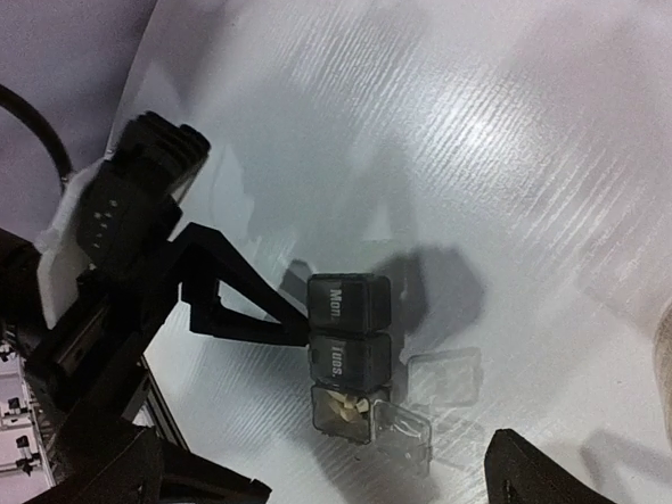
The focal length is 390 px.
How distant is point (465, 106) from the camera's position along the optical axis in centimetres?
16.2

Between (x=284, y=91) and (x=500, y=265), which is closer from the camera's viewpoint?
(x=500, y=265)

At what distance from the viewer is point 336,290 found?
0.587 ft

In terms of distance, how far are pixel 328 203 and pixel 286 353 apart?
9.7 centimetres

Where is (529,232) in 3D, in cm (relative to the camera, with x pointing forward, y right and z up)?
(14.5, 7.8, 0.8)

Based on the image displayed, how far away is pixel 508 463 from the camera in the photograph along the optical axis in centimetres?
8.1

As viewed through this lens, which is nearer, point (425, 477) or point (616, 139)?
point (616, 139)

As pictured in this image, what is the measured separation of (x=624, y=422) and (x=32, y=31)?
0.706 metres

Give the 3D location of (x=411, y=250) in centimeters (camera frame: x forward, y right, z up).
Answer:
(18.2, 3.6, 0.1)

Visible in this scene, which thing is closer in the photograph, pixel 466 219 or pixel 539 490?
pixel 539 490

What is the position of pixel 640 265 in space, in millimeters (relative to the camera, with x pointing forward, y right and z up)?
(115, 113, -5)

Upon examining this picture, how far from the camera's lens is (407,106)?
0.182 metres

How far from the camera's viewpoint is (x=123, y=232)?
0.099 meters

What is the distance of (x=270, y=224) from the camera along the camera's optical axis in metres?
0.249

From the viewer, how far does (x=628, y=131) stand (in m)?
0.116

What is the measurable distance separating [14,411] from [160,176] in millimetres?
4047

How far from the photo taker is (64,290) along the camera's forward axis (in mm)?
133

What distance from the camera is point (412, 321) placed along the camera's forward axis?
0.593 feet

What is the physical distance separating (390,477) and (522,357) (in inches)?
3.95

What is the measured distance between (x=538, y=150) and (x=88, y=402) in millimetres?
192

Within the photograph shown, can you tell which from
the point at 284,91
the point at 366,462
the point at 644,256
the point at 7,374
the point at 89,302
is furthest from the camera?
the point at 7,374

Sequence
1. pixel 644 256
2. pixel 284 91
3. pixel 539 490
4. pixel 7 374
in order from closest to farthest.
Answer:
pixel 539 490 → pixel 644 256 → pixel 284 91 → pixel 7 374

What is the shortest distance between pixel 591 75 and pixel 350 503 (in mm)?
256
